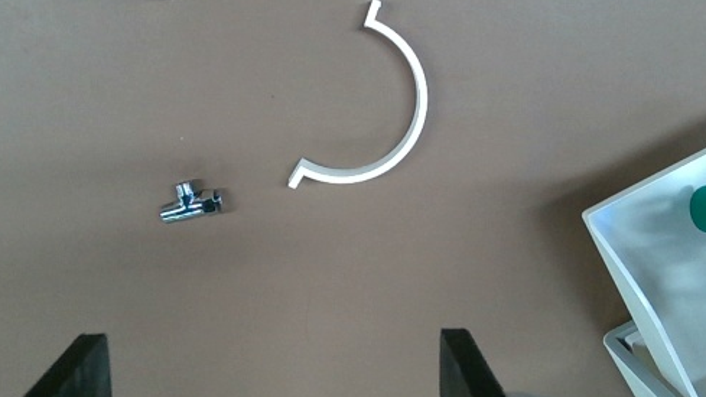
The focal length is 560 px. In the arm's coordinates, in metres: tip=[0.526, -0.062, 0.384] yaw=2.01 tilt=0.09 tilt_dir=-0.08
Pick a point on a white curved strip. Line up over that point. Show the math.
White curved strip: pixel (311, 169)
Where the gripper would land: (321, 128)
Offset right in the picture ≈ -0.010 m
Offset up in the picture ≈ -0.037 m
Picture right, in the arm's axes = (cos(yaw), sin(yaw)) = (cos(2.01), sin(2.01)) = (-0.425, 0.905)
Picture up, in the arm's axes = (-sin(yaw), cos(yaw)) = (-0.905, -0.425)
Move = offset right × picture right + offset up × picture up = -0.010 × (-0.425, 0.905) + (-0.037) × (-0.905, -0.425) = (0.038, 0.007) m
Goal = tip + move = (0.526, -0.062) + (0.038, 0.007) = (0.564, -0.055) m
Length of the move = √(0.038² + 0.007²) = 0.039 m
Lined up before moving (within 0.02 m)? 0.039 ≥ 0.02, so no
